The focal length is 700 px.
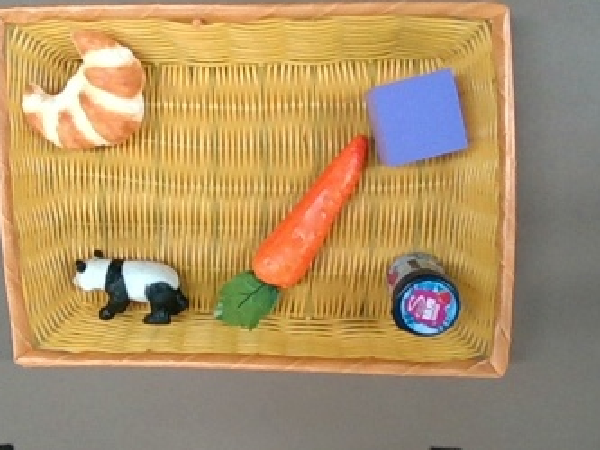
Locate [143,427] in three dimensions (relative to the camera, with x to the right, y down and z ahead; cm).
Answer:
(-14.2, 18.3, 62.2)

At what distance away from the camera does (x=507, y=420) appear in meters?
0.62

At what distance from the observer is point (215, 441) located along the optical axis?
0.62 metres

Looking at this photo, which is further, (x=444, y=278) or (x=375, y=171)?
(x=375, y=171)

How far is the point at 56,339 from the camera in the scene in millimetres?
577

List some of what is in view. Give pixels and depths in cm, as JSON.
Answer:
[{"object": "whole tray", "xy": [505, 180], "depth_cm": 52.4}]

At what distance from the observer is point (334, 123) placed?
58.6 cm

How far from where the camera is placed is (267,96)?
1.918ft

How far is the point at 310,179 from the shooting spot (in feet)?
1.94

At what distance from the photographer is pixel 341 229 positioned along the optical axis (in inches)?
23.28

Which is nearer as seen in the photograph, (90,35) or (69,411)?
(90,35)

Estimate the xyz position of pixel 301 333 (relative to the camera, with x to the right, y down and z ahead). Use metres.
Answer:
(0.001, 0.091, 0.583)

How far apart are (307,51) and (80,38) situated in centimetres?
17.9

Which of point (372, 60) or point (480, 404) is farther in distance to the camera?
point (480, 404)

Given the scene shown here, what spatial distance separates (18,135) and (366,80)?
0.943 ft

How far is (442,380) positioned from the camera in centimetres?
61.2

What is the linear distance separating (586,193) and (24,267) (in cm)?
46.8

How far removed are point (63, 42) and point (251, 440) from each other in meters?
0.38
